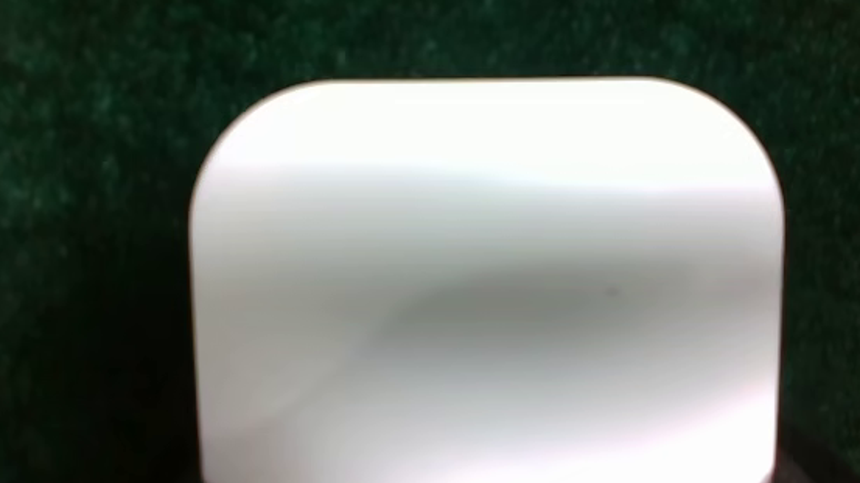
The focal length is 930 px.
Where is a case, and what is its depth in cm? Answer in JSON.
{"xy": [484, 331], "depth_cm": 9.2}
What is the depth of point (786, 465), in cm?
9.5
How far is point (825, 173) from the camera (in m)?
0.116
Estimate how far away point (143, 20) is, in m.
0.110
